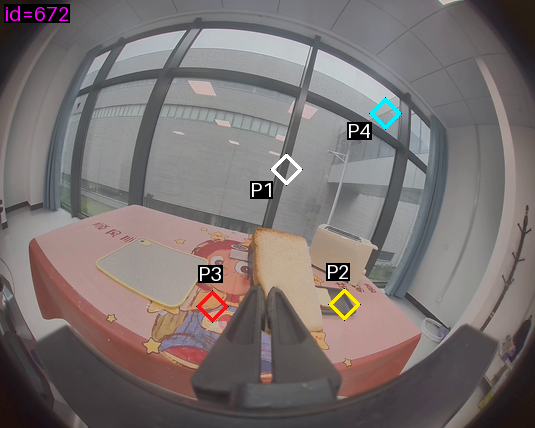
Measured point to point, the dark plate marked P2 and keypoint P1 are 1.14 metres apart.
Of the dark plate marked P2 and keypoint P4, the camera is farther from keypoint P4.
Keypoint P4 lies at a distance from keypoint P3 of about 2.40 metres.
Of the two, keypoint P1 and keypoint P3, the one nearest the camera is keypoint P3.
